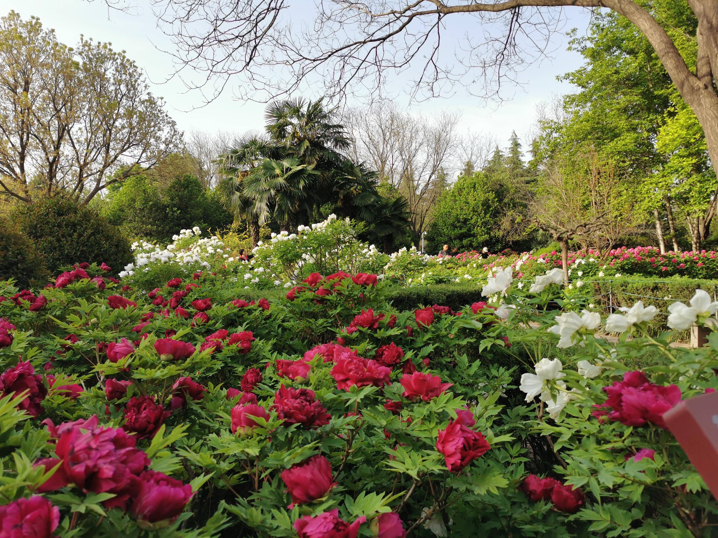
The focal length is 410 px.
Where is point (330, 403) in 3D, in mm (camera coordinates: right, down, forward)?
(-86, 412, 1272)

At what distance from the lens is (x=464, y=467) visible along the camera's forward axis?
38.4 inches

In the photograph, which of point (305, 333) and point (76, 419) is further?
point (305, 333)

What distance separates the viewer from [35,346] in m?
1.80

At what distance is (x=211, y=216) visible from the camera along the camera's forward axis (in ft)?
85.4

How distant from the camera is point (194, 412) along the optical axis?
144cm

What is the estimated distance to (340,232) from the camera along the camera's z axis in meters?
7.38

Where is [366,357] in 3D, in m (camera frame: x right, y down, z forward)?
(0.04, 0.43, 2.01)

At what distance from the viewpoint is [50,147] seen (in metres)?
17.1

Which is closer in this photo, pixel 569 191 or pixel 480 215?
pixel 569 191

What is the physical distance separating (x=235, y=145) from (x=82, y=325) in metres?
19.1

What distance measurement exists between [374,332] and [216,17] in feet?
13.9

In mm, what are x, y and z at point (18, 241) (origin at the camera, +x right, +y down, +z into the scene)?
(-4747, -385, 5766)

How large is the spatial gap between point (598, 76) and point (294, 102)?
14.7 meters

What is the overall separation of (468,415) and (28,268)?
22.6 ft

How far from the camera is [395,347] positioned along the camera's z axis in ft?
5.41

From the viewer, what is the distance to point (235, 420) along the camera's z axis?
103cm

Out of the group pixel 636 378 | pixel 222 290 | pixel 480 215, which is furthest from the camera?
pixel 480 215

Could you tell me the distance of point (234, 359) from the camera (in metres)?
2.06

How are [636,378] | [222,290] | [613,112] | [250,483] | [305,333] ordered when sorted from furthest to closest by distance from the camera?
[613,112], [222,290], [305,333], [250,483], [636,378]

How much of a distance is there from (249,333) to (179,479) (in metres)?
0.90

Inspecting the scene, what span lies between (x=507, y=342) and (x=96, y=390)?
1569mm

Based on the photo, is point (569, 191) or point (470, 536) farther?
point (569, 191)
